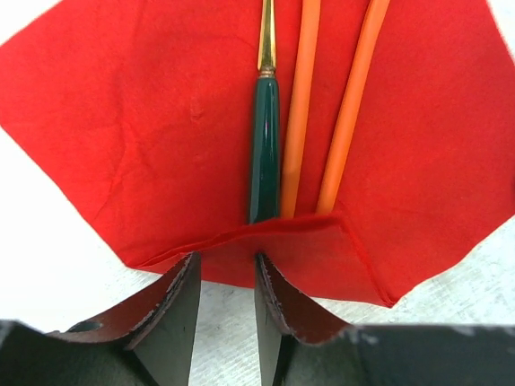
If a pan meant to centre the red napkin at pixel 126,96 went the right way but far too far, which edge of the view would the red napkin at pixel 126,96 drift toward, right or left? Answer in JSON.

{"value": "right"}

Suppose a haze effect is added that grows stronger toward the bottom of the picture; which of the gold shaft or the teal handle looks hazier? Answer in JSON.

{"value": "the teal handle"}

